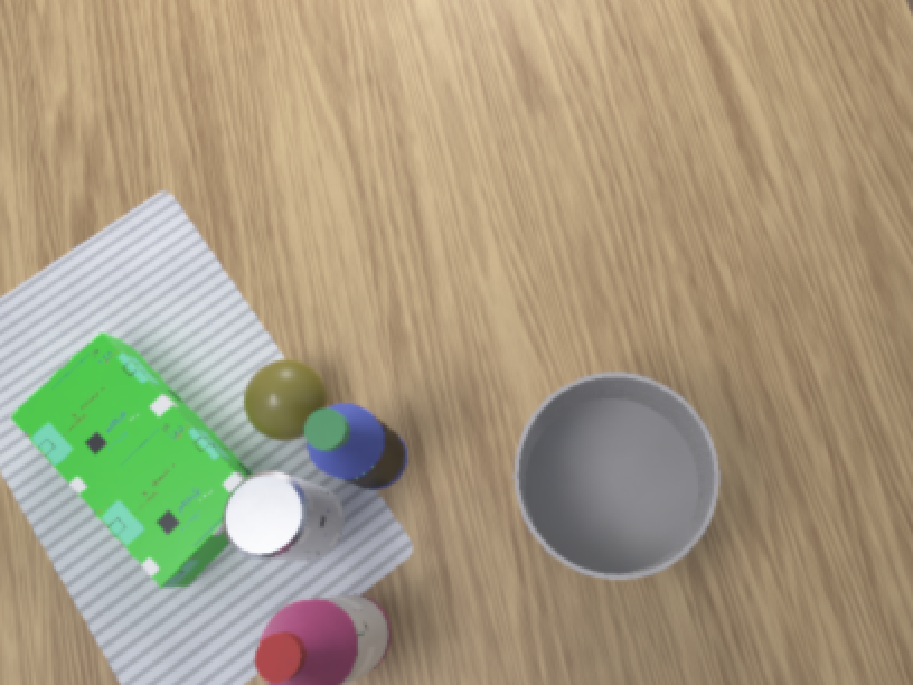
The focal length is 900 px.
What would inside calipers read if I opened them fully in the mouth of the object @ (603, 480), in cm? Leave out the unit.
15.4

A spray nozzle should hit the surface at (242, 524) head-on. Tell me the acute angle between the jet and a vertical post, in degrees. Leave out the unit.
0

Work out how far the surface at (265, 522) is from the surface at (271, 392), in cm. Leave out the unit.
12.2

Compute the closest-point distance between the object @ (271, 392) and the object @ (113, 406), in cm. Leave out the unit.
3.4

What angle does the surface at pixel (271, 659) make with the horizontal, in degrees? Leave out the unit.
0

